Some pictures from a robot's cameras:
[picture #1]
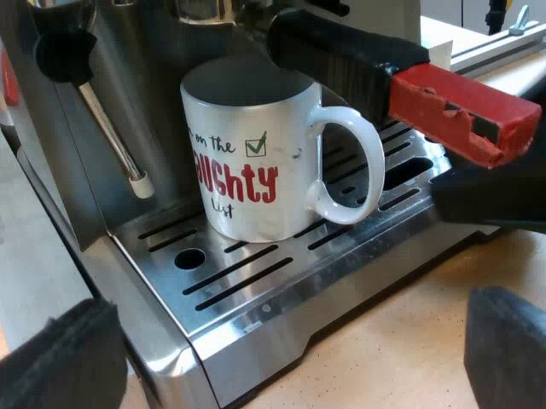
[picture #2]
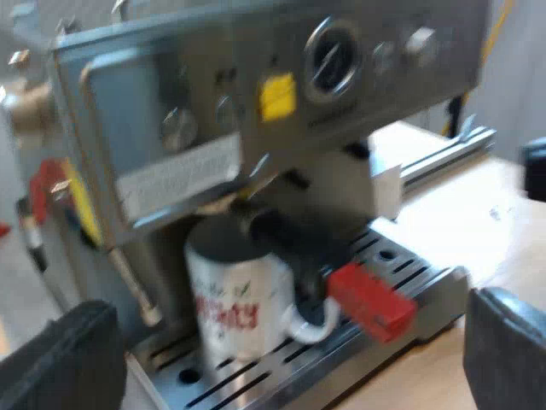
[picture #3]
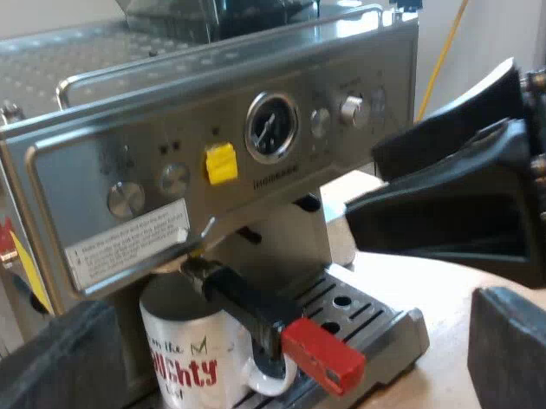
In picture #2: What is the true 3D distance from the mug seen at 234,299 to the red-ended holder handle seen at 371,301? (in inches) Around 5.8 in
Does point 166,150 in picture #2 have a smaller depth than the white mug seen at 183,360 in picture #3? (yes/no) Yes
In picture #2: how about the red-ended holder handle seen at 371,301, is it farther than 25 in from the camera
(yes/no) No
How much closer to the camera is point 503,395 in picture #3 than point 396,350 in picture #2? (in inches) 14.0 in
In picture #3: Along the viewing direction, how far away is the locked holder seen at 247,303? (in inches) Around 12.3 in
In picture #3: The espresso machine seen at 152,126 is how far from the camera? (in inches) Around 10.7 in
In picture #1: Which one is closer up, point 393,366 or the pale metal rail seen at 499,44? Point 393,366
